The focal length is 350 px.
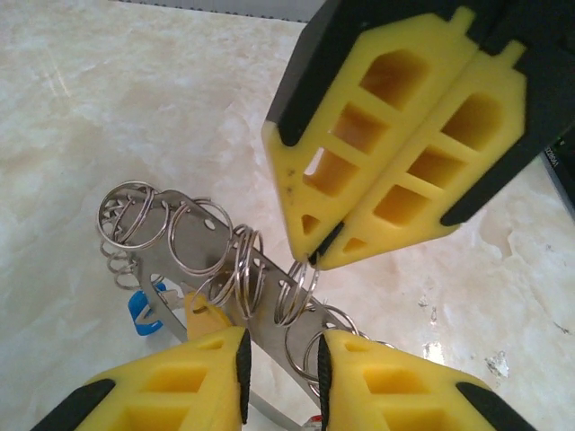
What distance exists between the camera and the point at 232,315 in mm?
114

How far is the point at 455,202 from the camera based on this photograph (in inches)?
3.18

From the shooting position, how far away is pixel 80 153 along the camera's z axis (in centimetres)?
31.0

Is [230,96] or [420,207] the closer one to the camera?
[420,207]

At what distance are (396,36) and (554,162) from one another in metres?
0.376

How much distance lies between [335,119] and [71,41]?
49.1 cm

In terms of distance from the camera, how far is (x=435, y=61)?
0.211 ft

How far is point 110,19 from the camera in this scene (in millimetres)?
474

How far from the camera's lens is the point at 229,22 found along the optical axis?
492mm

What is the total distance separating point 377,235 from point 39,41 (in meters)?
0.511

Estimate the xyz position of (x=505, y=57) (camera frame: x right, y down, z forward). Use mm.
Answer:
(41, -29, 64)

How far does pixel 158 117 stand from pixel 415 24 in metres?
0.331

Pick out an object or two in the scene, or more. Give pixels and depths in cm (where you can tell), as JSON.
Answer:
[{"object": "blue key tag", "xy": [142, 312]}, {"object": "yellow key tag", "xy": [206, 314], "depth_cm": 11.7}]

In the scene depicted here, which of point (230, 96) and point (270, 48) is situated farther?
point (270, 48)

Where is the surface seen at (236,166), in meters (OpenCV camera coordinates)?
(-0.040, -0.046, 0.314)

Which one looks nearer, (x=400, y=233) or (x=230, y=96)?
(x=400, y=233)

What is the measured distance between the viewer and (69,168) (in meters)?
0.299

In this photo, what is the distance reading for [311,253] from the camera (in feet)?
0.301
